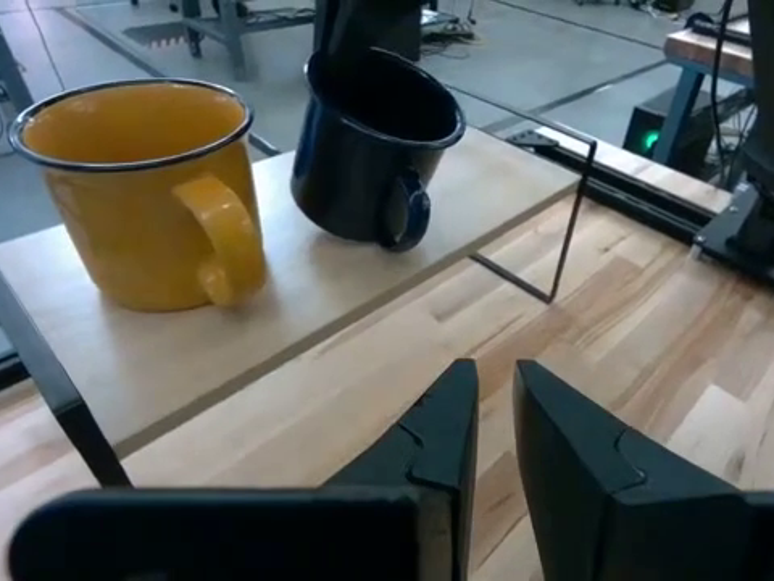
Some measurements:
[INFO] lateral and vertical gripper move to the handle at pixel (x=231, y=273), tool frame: Left: 12.3 cm, down: 2.4 cm
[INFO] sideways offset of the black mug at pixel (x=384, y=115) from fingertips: Left: 6.2 cm
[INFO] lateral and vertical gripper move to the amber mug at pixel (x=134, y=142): Left: 20.0 cm, up: 3.6 cm
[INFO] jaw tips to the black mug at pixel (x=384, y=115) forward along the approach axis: 29.8 cm
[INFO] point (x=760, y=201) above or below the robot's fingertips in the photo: Above
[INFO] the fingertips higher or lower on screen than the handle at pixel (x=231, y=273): Lower
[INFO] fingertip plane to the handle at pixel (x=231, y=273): 15.2 cm
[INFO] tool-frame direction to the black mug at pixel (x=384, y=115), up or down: Up
